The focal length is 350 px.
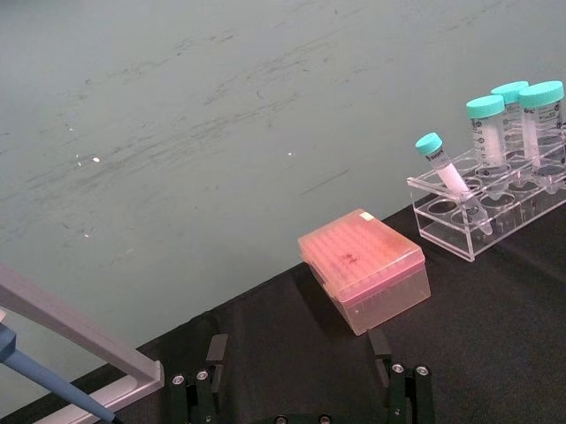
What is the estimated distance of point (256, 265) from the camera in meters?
0.732

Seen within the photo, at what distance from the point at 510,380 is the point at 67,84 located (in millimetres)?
657

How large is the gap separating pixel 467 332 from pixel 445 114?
62.3 centimetres

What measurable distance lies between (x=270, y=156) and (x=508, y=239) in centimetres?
43.6

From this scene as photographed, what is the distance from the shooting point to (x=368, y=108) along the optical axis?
70.6 centimetres

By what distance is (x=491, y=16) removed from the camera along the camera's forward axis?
73.8cm

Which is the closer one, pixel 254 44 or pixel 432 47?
pixel 254 44

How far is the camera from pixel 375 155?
741mm

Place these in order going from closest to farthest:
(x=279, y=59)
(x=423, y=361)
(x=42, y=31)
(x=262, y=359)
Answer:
(x=423, y=361) < (x=262, y=359) < (x=42, y=31) < (x=279, y=59)

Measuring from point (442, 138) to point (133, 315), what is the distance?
2.493 feet

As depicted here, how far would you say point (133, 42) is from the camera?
552 mm

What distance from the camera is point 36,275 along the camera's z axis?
0.609m

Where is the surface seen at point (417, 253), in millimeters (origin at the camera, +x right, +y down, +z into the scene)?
(112, 39, 291)

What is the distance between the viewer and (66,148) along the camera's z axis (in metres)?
0.566

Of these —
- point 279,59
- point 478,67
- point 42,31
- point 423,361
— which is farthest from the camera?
point 478,67

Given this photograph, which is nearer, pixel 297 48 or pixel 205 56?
pixel 205 56

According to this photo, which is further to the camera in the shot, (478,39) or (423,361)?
(478,39)

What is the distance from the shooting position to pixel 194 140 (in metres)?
0.623

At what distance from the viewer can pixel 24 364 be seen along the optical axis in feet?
0.672

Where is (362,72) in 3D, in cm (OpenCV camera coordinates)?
(15.3, -26.3, 68.1)

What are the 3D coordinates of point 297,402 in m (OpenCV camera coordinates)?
(0.010, 0.150, 0.266)

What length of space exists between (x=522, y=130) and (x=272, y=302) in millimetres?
317

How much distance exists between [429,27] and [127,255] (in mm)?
742
